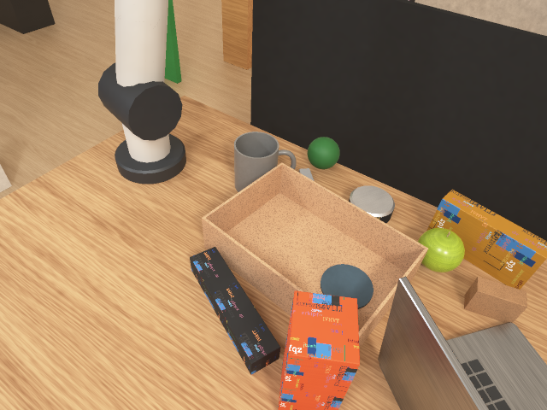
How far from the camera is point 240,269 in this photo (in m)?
0.65

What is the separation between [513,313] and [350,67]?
0.73 meters

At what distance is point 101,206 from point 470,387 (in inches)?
25.97

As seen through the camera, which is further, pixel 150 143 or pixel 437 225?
pixel 150 143

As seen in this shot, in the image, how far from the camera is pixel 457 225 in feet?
2.26

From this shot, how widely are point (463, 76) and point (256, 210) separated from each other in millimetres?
590

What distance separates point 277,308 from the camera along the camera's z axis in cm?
62.2

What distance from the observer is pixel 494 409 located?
1.709 feet

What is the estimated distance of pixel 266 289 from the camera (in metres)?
0.62

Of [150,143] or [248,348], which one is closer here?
[248,348]

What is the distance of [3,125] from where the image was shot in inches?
80.32

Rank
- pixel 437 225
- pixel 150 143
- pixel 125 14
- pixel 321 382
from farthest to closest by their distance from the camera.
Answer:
1. pixel 150 143
2. pixel 437 225
3. pixel 125 14
4. pixel 321 382

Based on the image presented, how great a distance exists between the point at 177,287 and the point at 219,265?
0.255ft

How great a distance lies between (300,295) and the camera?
43.3 cm

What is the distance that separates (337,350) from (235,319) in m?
0.21

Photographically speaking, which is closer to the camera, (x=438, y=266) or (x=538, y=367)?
(x=538, y=367)

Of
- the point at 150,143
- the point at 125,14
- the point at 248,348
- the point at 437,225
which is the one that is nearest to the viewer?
the point at 248,348

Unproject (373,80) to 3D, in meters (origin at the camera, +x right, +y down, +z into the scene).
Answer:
(0.266, -0.330, 1.068)

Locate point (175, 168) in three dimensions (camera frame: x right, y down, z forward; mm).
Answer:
(-197, -73, 810)

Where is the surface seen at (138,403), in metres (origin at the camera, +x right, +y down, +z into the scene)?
(-0.173, 0.253, 0.514)

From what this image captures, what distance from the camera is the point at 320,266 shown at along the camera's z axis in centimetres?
68.0

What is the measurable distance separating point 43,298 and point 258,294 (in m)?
0.33

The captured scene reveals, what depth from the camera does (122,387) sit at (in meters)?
0.53
